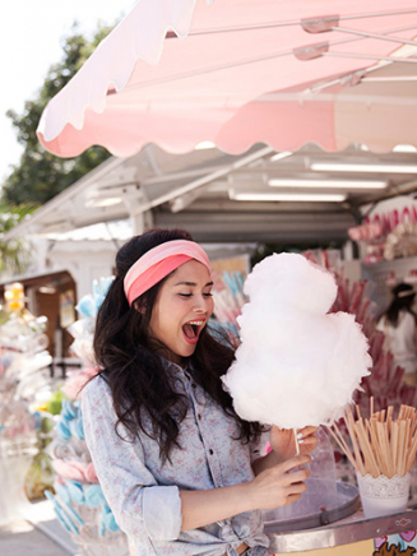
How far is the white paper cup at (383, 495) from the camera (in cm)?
182.5
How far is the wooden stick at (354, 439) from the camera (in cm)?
190.8
